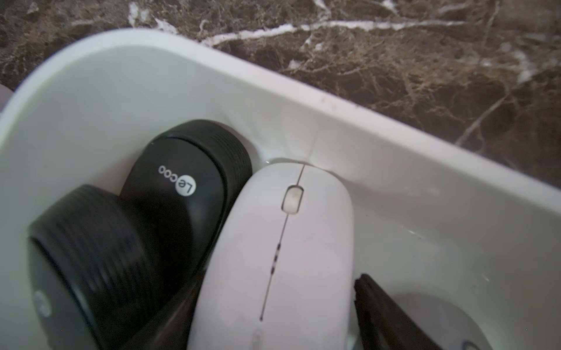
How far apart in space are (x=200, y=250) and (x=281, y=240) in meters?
0.04

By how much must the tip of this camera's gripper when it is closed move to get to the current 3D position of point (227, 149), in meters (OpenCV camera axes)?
(-0.027, -0.063, 0.006)

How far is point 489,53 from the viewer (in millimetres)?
121

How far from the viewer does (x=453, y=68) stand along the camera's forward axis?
0.12 meters

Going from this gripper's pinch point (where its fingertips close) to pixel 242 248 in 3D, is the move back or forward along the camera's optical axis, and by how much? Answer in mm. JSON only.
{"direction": "back", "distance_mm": 19}

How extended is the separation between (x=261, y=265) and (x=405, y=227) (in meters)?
0.09

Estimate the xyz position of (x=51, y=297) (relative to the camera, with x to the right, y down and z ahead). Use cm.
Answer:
(-7.8, 3.9, 6.7)

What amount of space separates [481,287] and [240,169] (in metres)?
0.15

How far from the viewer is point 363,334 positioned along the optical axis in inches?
3.35

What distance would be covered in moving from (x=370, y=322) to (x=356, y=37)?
14.9cm

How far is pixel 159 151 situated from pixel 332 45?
122mm

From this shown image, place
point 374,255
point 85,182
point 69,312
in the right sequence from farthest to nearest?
point 374,255
point 85,182
point 69,312

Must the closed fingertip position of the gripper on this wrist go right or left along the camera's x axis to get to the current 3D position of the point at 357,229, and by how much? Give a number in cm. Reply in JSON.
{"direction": "right", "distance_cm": 4.6}

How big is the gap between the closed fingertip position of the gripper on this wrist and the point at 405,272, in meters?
0.07

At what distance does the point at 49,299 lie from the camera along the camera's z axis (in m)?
0.07

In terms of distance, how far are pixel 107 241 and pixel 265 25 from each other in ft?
0.47

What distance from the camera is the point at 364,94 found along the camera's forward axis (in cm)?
12.5

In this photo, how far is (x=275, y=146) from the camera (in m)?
0.10

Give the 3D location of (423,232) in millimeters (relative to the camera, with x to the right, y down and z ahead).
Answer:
(83, 30, 112)

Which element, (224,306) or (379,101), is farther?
(379,101)

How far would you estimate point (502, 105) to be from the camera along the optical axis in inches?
4.63

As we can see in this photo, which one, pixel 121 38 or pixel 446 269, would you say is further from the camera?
pixel 446 269

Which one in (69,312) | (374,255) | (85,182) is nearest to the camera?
(69,312)

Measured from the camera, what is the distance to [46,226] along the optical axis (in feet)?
0.23

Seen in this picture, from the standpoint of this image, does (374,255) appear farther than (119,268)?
Yes

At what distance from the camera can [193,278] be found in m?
0.09

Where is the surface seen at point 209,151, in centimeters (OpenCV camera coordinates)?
(-3.4, -1.1, 9.7)
